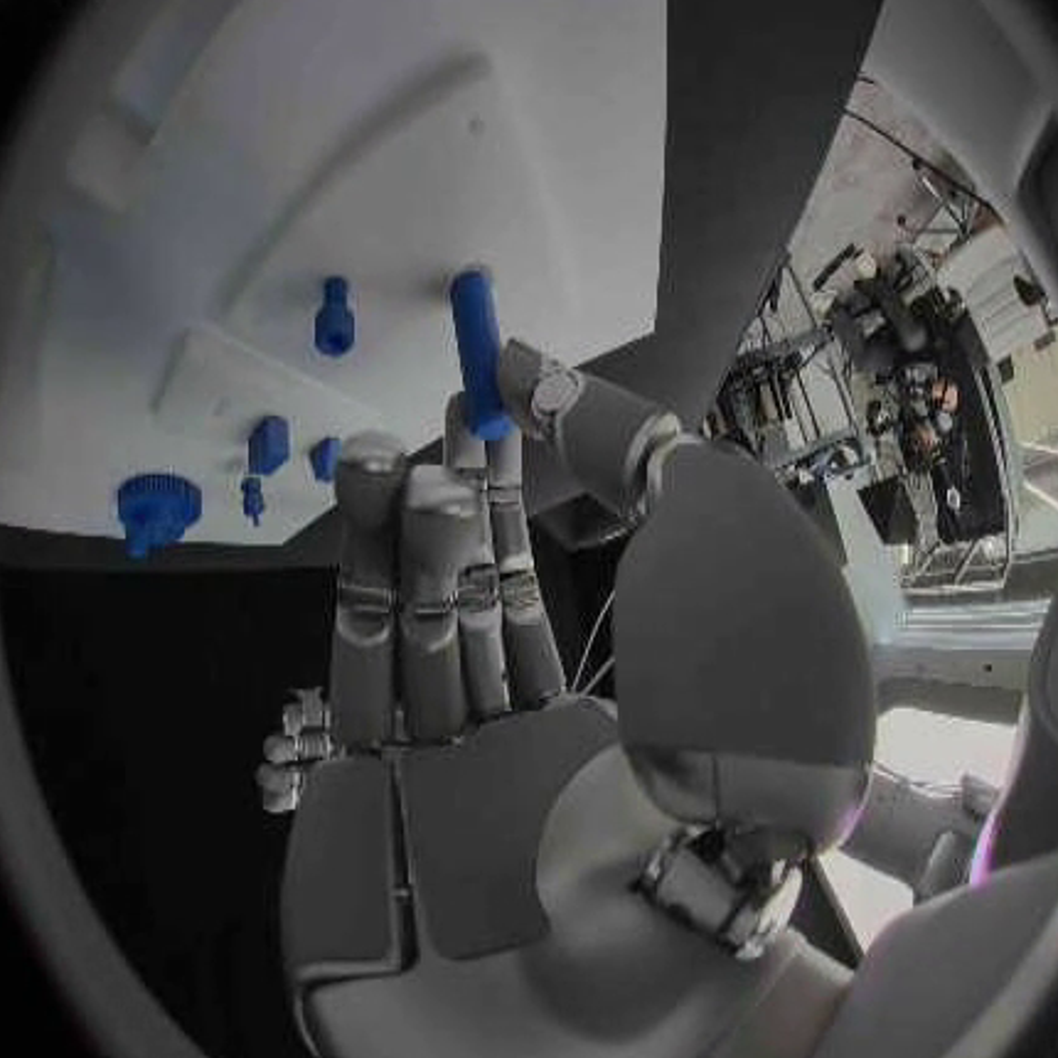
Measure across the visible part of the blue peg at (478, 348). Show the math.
Actual size ≈ 5.6 cm
Edge pixels: (467, 269), (493, 441)
Size in pixels = √((493 − 467)² + (441 − 269)²) = 174 px
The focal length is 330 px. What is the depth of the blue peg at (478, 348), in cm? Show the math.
Distance = focal length × actual size / size in pixels = 330 × 5.6 / 174 = 10.6 cm
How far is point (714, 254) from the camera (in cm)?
15.4
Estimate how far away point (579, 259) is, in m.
0.129
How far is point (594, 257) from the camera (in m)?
0.131
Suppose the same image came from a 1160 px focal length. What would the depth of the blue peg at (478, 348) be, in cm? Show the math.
Distance = focal length × actual size / size in pixels = 1160 × 5.6 / 174 = 37.3 cm
